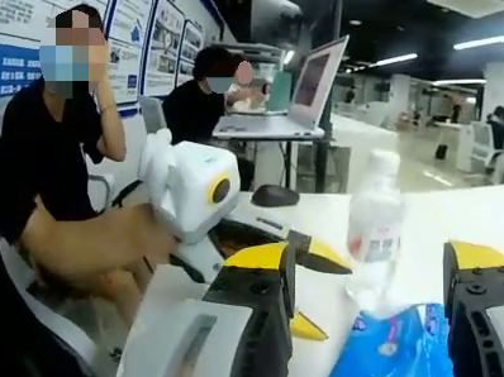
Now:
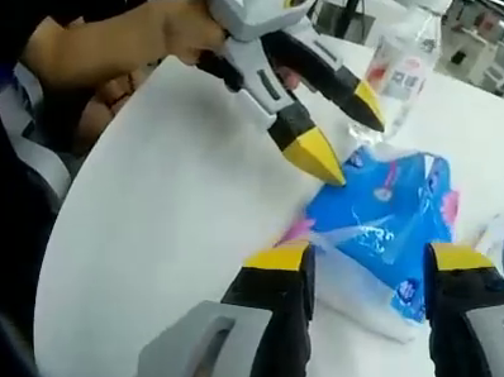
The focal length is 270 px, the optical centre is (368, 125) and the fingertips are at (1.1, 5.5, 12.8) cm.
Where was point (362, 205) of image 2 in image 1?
[372, 362]
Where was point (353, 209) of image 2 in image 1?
[369, 369]
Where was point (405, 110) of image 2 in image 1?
[393, 263]
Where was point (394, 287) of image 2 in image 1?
out of view
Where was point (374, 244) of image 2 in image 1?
out of view
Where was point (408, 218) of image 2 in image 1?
[411, 366]
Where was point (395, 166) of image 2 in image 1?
[396, 321]
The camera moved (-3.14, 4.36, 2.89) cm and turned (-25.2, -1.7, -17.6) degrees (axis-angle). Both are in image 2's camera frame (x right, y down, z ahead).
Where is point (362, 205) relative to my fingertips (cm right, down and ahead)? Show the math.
In image 1: (372, 362)
Lens distortion: too large to triangulate
Depth by eye ≈ 17.7 cm
Right of the camera ≈ -0.4 cm
Down from the camera ≈ 5.4 cm
From the fingertips = (right, down, depth) - fingertips = (-0.4, 5.4, 17.7) - (1.1, 5.5, 12.8) = (-1.5, -0.1, 4.9) cm
Would closing now pinch that exact spot? no
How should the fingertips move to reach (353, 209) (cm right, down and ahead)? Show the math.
In image 1: (369, 369)
Lens distortion: too large to triangulate
Depth by eye ≈ 17.3 cm
Right of the camera ≈ -1.0 cm
Down from the camera ≈ 5.6 cm
From the fingertips = (right, down, depth) - fingertips = (-1.0, 5.6, 17.3) - (1.1, 5.5, 12.8) = (-2.1, 0.1, 4.5) cm
Would closing now pinch that exact spot? no
